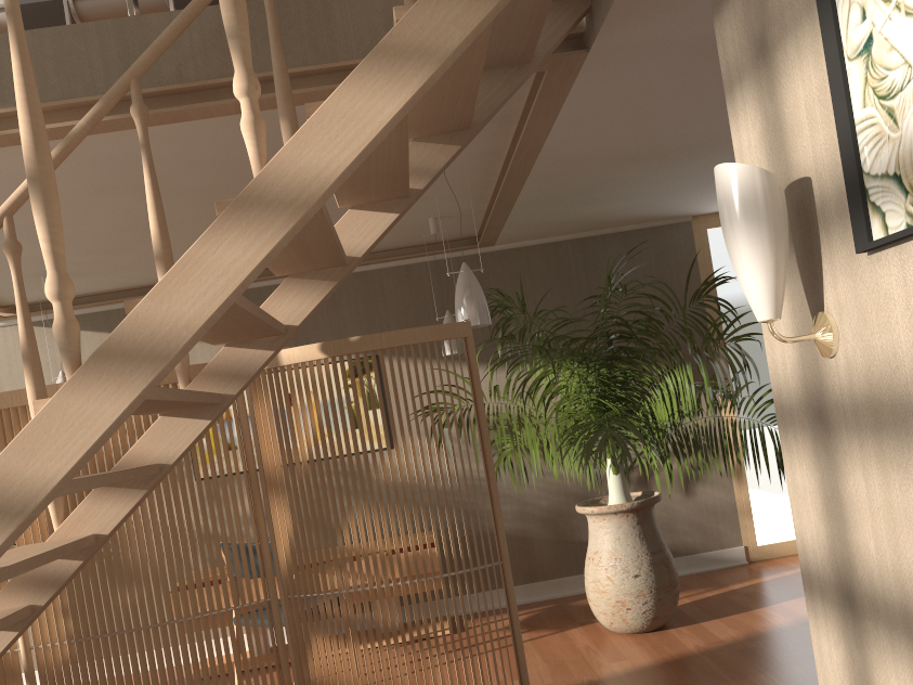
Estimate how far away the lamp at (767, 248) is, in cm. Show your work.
Edge pixels: (744, 163), (821, 354)
Physical size ~ 35.3 cm
Size in the image = sqrt((821 - 744)**2 + (354 - 163)**2) = 206 px
Focal length ~ 960 px
Distance = focal length * physical size / size in the image = 960 * 35.3 / 206 = 164.5 cm
